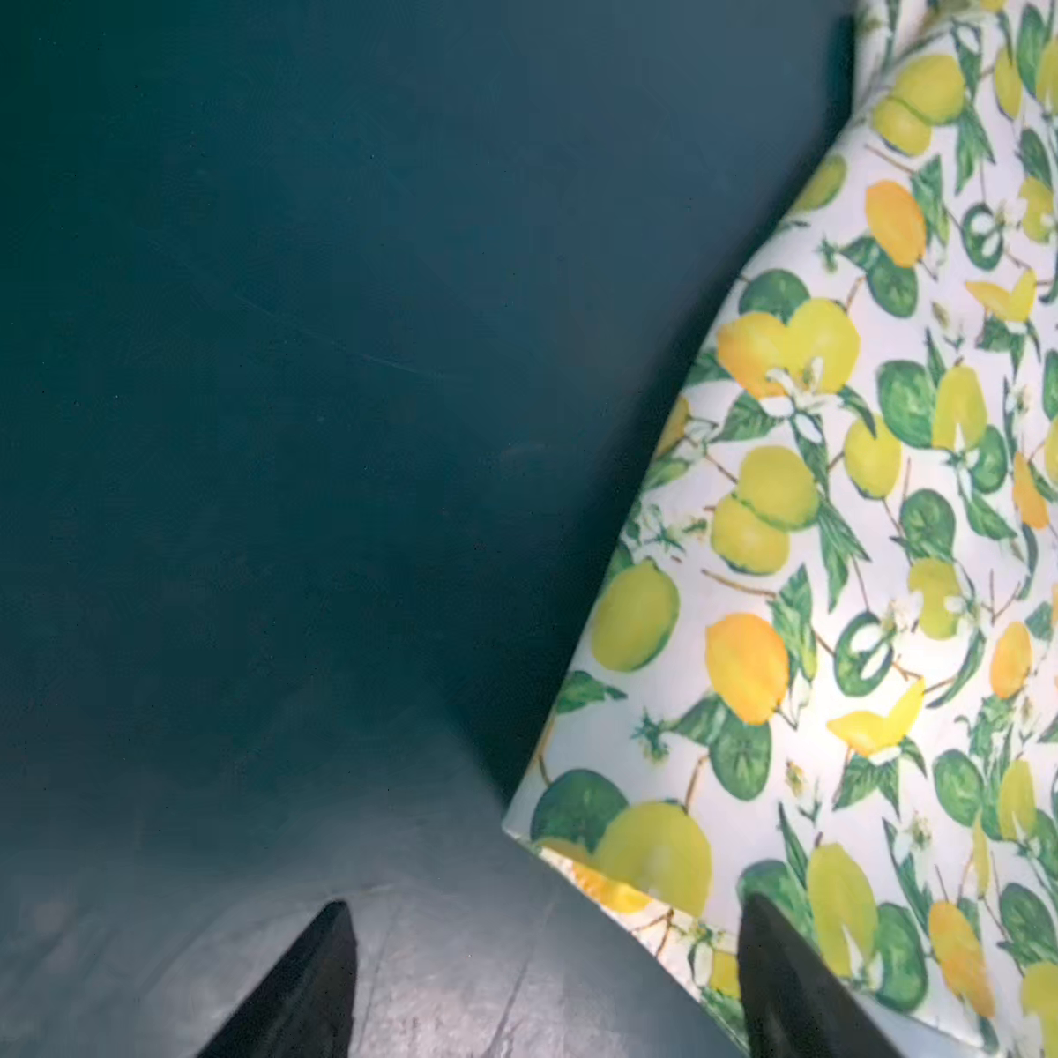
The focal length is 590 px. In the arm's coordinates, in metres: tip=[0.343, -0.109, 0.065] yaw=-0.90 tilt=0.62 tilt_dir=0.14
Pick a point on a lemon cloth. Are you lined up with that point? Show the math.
Lemon cloth: pixel (983, 674)
Spot straight below the gripper: (465, 790)
Error right in the picture ≈ 0.155 m
Error up in the picture ≈ 0.022 m
Picture right, in the arm's axes = (cos(yaw), sin(yaw)) = (cos(-0.90), sin(-0.90)) = (0.622, -0.783)
Picture up, in the arm's axes = (-sin(yaw), cos(yaw)) = (0.783, 0.622)
Move = error right * picture right + error up * picture up = 0.155 * (0.622, -0.783) + 0.022 * (0.783, 0.622) = (0.114, -0.108) m
Goal = tip + move = (0.343, -0.109) + (0.114, -0.108) = (0.457, -0.217) m
Length of the move = sqrt(0.114^2 + (-0.108)^2) = 0.157 m
Lined up (within 0.02 m)? 0.157 >= 0.02, so no
